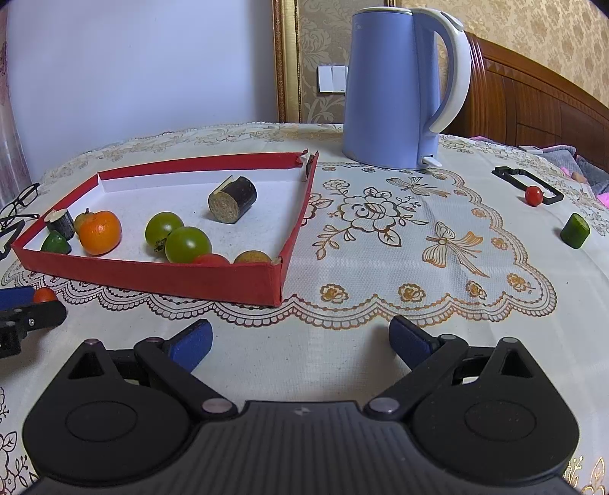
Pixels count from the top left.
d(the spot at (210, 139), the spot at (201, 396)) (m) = 0.533
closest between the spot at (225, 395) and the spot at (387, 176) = spot at (225, 395)
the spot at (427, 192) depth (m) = 0.293
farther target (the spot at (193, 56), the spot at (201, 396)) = spot at (193, 56)
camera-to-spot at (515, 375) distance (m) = 0.066
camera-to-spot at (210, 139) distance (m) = 0.503
